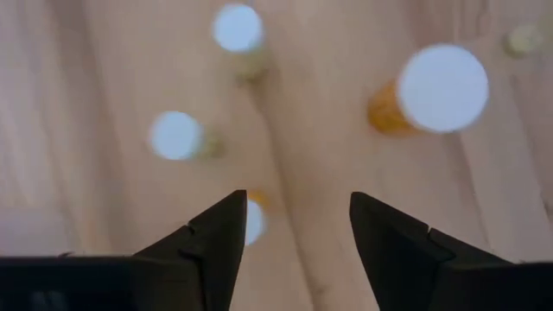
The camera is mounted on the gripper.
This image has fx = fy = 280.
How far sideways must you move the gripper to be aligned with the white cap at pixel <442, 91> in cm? right by 7.4 centimeters
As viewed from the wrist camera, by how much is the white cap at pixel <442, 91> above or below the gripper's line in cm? up by 3.9 centimeters
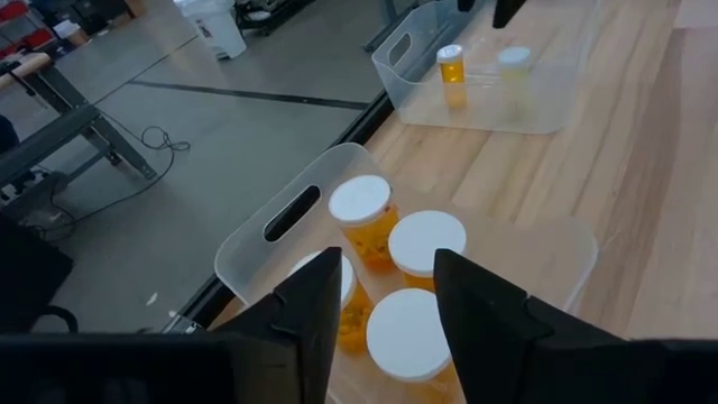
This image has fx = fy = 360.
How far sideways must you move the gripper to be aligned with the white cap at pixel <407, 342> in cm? right by 1.3 centimeters
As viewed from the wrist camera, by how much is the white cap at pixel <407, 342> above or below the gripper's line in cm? down by 7.1 centimeters
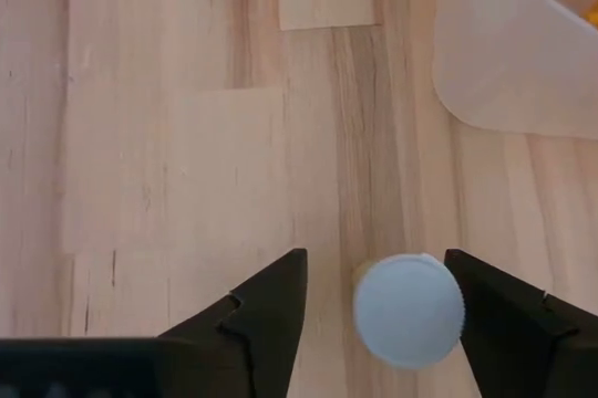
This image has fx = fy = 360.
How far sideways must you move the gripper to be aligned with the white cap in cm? right by 0.3 centimeters
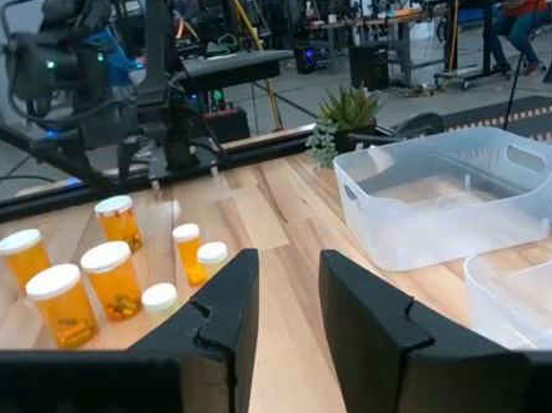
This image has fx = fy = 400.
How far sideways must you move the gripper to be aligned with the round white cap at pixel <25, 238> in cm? left by 25.2 centimeters
